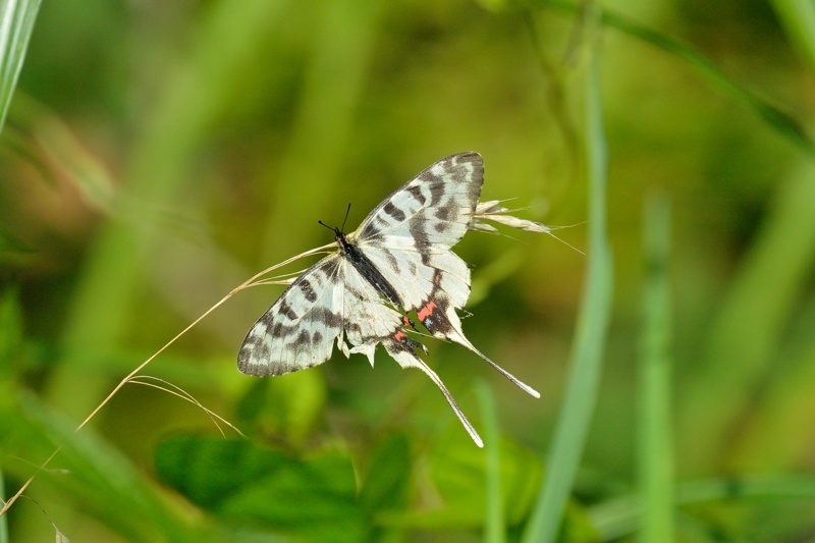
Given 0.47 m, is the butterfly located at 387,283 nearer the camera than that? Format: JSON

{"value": true}

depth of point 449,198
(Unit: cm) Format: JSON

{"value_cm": 21.1}

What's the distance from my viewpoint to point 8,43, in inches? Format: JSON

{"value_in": 7.6}

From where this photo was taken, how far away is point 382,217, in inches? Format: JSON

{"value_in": 8.9}

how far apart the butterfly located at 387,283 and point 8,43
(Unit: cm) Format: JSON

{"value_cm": 8.1}

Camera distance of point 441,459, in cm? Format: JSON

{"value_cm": 22.9}

